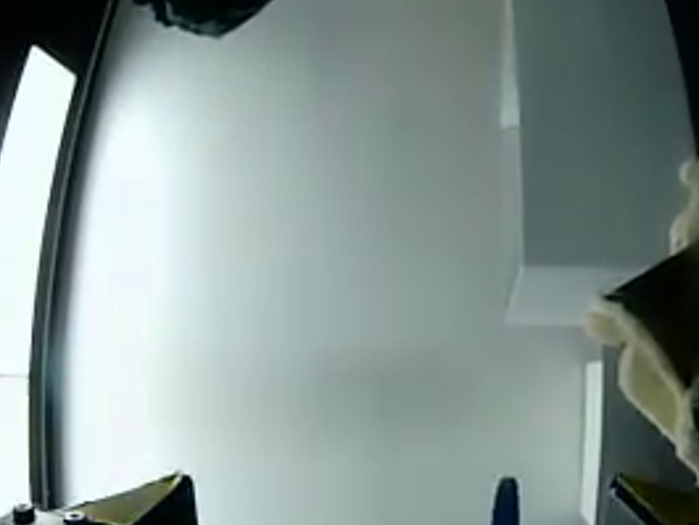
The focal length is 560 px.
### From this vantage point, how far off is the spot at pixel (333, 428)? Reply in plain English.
Roughly 169 centimeters from the viewpoint.

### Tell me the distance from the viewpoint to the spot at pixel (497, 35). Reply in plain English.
Maybe 175 centimeters.

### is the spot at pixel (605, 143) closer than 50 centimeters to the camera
yes

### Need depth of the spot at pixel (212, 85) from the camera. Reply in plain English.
The depth is 202 centimeters.

